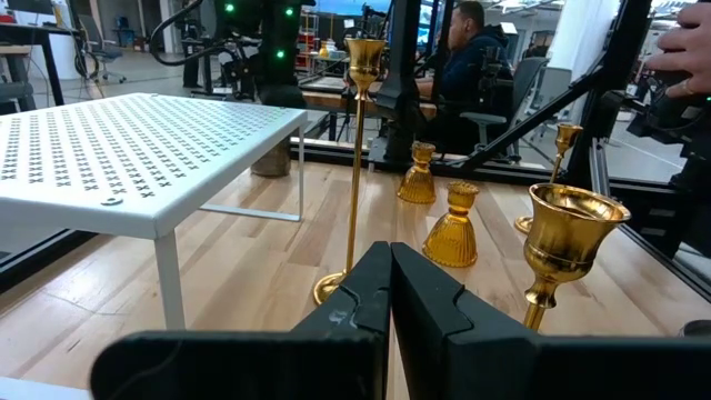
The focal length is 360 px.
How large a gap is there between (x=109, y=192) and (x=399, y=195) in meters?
0.504

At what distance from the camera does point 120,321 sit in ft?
1.091

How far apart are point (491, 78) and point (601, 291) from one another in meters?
1.568

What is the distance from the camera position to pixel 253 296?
0.380 meters

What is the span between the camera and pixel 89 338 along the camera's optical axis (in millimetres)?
313

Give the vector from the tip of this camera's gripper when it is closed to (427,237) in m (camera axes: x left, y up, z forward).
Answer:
(-0.081, -0.026, 0.369)

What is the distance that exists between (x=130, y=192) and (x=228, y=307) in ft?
0.655

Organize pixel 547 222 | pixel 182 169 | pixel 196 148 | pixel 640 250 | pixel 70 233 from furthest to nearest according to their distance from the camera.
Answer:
1. pixel 640 250
2. pixel 70 233
3. pixel 196 148
4. pixel 182 169
5. pixel 547 222

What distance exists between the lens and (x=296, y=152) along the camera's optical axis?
0.803 m

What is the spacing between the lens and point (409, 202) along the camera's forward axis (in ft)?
2.072

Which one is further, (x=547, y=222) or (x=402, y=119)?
(x=402, y=119)

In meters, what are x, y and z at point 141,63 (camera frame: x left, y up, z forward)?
(2.483, 1.599, 4.083)

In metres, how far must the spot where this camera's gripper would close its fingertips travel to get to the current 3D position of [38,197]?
0.188

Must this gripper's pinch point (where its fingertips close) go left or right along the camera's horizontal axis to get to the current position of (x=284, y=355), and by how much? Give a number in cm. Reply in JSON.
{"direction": "left", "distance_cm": 1.7}

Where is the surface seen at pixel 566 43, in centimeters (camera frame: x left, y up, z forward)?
(-215.8, 165.7, 370.0)

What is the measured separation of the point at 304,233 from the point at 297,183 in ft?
0.616

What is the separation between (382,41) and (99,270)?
0.385m

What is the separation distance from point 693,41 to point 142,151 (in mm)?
481

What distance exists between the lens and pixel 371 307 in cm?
6.7

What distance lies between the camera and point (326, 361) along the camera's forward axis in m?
0.035

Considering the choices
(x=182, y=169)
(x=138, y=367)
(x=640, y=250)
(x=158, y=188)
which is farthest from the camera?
(x=640, y=250)

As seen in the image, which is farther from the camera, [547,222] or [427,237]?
[427,237]

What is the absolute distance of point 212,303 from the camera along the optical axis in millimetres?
363

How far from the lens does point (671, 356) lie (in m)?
0.035

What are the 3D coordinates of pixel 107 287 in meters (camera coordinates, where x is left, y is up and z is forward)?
(0.263, -0.088, 0.373)

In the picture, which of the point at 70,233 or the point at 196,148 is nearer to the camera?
the point at 196,148

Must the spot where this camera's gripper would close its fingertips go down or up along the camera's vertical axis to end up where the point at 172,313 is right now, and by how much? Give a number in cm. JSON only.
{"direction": "down", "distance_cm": 4.7}
